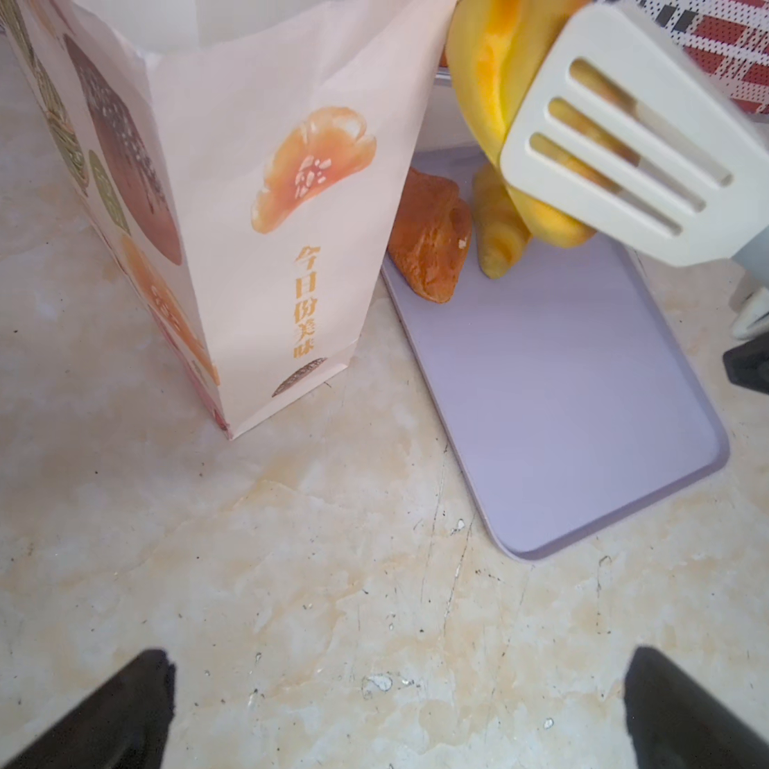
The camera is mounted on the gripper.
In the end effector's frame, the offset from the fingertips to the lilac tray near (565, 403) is 15.5 cm to the right, 9.7 cm down and 32.0 cm forward.
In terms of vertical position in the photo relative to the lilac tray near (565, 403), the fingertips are further down.
